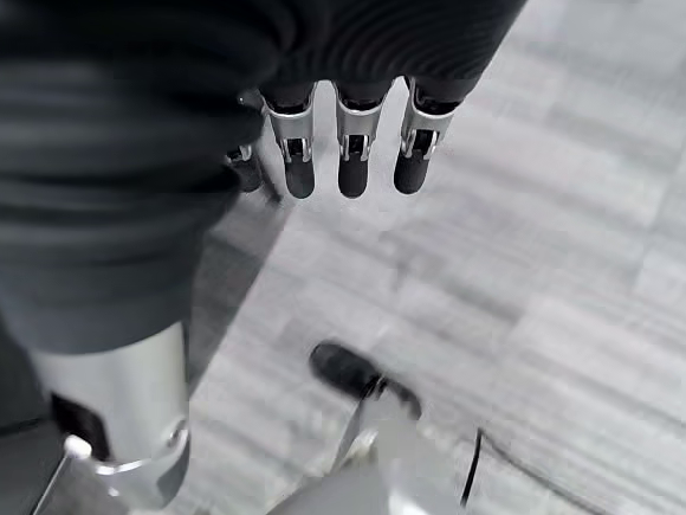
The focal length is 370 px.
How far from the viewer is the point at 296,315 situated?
621mm

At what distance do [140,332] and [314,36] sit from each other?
0.205 feet

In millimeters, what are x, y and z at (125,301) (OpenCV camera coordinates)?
(-38, 8, 63)

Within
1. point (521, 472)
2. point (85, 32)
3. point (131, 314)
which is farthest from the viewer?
point (521, 472)

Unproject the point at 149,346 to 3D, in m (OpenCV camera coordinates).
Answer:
(-0.037, 0.017, 0.070)

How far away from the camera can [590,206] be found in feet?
2.01

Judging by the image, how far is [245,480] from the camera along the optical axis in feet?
1.94

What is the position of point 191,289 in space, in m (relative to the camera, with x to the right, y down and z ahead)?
(-0.032, 0.007, 0.076)

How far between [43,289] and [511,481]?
65.1 centimetres

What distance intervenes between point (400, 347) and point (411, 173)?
460 millimetres

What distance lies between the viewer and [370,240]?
0.63m

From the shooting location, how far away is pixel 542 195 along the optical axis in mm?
621

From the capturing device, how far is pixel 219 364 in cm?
62.1

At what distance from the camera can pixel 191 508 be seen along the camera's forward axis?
0.60 metres

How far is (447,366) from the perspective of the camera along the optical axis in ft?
1.92

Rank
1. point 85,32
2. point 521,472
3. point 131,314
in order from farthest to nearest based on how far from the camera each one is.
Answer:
point 521,472
point 131,314
point 85,32

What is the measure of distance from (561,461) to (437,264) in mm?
331

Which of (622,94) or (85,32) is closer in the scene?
(85,32)

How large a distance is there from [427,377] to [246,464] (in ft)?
1.08

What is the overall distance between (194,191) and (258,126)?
0.061 ft

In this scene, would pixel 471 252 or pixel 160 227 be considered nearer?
pixel 160 227

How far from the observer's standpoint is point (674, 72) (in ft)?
2.10
